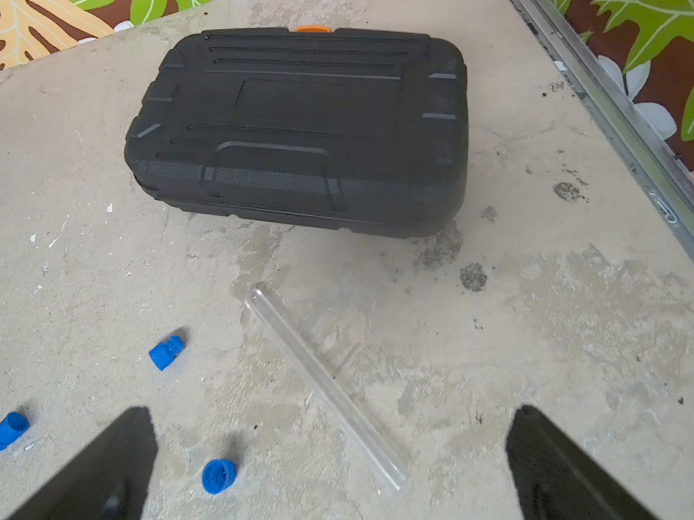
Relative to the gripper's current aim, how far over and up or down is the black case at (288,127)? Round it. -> 1 inch to the left and 0 inches up, then it's aligned.
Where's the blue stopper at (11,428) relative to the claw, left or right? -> That's left.
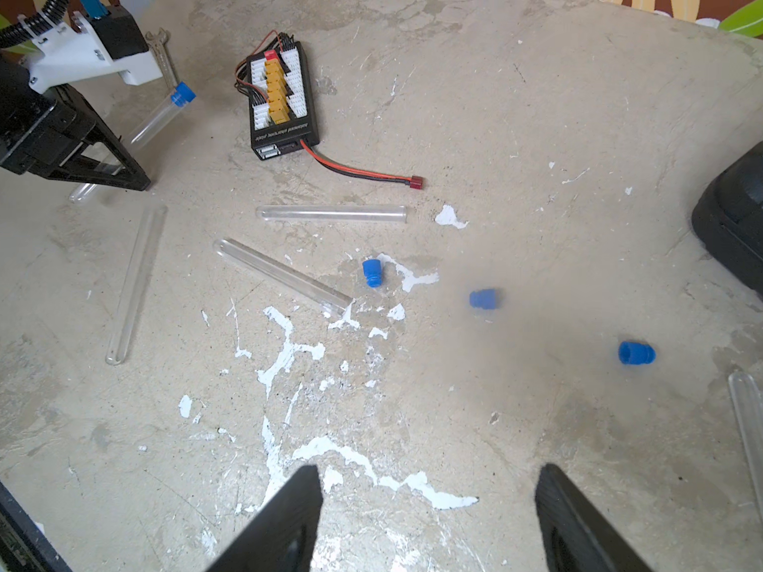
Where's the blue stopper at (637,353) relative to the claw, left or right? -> That's right.
